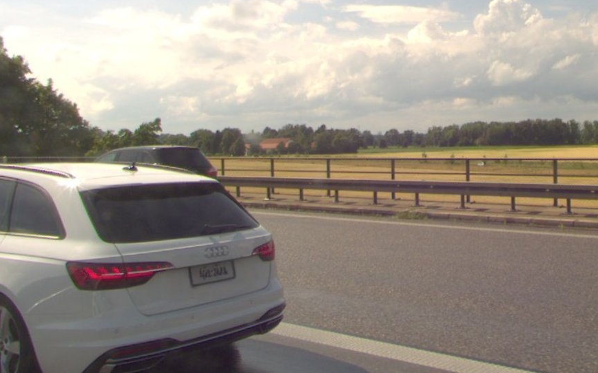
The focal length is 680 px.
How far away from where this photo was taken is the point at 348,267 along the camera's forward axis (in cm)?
888

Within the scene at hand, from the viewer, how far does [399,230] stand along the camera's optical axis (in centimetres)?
1272

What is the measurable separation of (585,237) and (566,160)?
12.9 ft

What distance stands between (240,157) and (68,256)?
18.4 m

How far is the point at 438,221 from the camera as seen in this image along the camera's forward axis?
14333 mm

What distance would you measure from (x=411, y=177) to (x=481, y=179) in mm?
2038

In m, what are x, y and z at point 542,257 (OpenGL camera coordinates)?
(3.45, -0.97, -9.23)

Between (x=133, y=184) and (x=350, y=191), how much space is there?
49.4 ft

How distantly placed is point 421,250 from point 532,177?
6358 mm

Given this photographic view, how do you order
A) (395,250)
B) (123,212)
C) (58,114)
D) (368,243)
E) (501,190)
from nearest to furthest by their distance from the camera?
(123,212) < (395,250) < (368,243) < (501,190) < (58,114)

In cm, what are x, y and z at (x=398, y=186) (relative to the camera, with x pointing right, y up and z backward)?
(249, 0, -1666)

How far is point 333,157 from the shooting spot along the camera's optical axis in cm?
1972

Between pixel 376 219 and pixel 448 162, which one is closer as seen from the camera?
pixel 376 219

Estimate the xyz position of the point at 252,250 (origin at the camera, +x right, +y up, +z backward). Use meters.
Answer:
(-0.28, -0.40, -4.55)

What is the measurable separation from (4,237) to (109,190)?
81 cm

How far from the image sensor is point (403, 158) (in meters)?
17.9

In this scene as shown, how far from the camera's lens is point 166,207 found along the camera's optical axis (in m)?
4.98

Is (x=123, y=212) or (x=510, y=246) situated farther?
(x=510, y=246)

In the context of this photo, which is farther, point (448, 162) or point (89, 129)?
point (89, 129)

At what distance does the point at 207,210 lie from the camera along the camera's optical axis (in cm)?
565

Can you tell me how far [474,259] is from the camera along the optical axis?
918 cm

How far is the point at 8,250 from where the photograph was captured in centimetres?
456

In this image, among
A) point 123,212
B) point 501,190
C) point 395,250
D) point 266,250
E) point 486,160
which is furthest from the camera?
point 486,160
